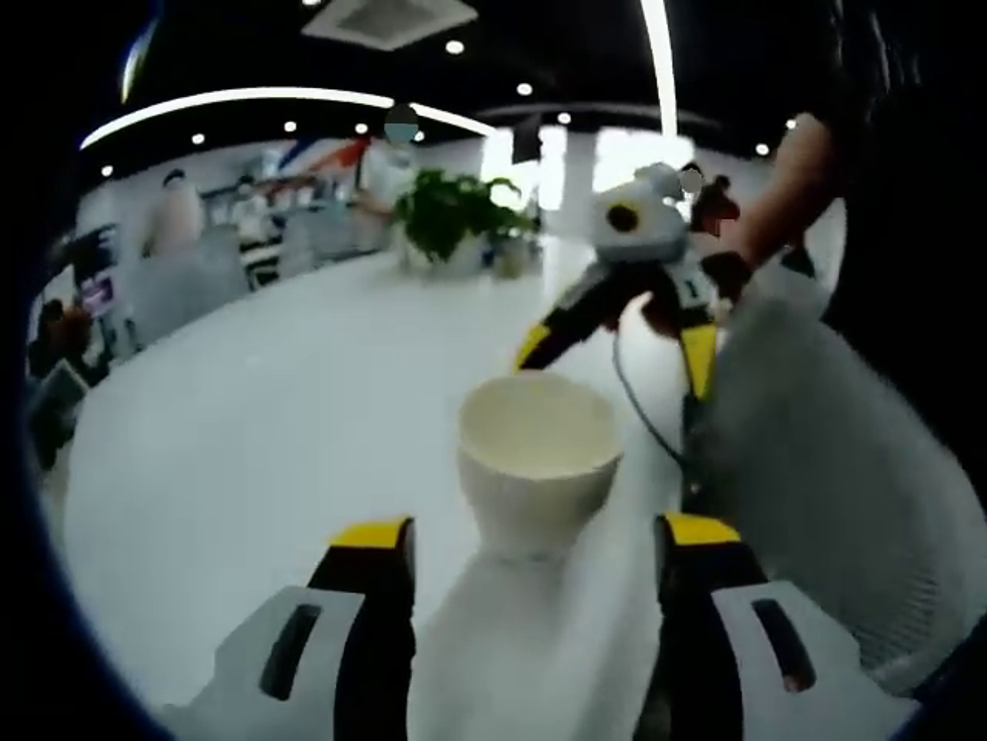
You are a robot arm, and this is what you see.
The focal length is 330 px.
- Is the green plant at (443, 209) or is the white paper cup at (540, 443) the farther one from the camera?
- the green plant
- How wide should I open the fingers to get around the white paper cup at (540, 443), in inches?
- approx. 2.5 inches
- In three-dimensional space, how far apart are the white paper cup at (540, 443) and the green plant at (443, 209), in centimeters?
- approx. 72.6 centimeters
